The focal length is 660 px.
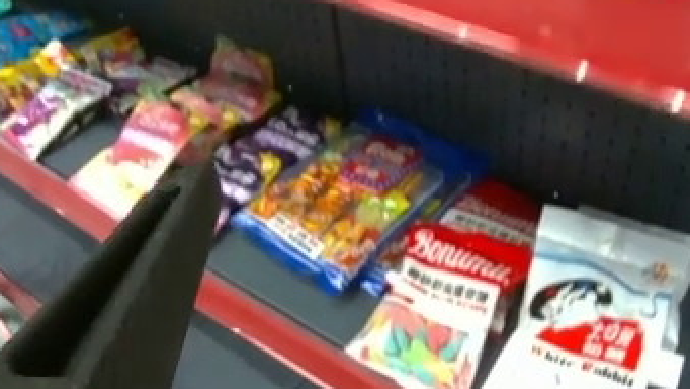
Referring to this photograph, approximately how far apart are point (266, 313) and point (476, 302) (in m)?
0.21

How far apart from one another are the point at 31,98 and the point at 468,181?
2.007 ft

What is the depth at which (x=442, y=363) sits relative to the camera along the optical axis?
1.867ft

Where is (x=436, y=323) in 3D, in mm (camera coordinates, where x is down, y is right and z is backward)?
(115, 83, -590)

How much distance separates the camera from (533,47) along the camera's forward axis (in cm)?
24.7

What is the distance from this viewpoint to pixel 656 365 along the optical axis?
528mm

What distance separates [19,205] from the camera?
1.39 m

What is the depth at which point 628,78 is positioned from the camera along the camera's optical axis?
0.23m

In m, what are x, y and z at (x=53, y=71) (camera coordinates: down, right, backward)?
(-0.174, -0.409, -1.007)

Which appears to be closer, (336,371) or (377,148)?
(336,371)

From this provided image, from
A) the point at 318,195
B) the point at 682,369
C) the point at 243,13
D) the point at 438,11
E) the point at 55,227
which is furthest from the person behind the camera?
the point at 55,227

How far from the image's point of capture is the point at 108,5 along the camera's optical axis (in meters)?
1.12

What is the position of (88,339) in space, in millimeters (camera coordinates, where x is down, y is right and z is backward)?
(18, -32, -88)

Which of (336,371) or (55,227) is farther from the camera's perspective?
(55,227)

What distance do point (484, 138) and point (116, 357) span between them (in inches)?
27.26

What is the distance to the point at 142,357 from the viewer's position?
95 mm

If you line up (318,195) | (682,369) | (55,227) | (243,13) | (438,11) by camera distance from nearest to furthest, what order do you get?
(438,11), (682,369), (318,195), (243,13), (55,227)

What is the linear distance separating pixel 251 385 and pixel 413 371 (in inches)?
20.85

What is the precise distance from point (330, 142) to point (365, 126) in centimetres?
4.9

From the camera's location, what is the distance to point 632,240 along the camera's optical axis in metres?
0.59

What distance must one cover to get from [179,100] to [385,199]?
0.33 m

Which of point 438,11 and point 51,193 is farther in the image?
point 51,193

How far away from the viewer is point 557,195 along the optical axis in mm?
727
